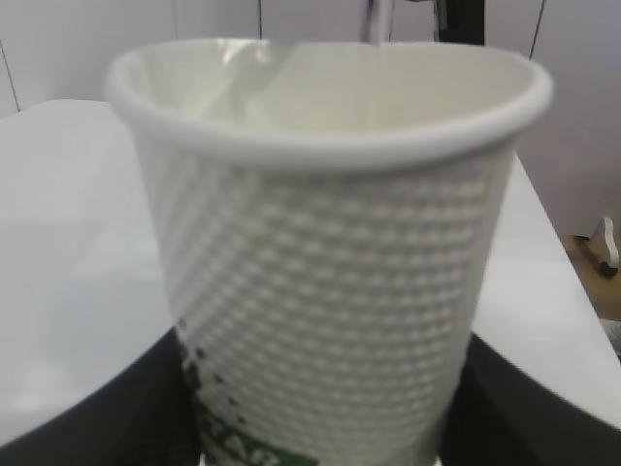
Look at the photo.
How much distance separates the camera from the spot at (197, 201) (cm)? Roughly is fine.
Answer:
The depth is 6 cm.
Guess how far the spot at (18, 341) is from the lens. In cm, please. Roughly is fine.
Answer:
It's about 26 cm away.
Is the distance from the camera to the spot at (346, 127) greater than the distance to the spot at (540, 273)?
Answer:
No
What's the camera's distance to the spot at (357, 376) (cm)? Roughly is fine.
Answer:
I'd say 7 cm.
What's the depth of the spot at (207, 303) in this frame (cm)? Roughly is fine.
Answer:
Roughly 7 cm.
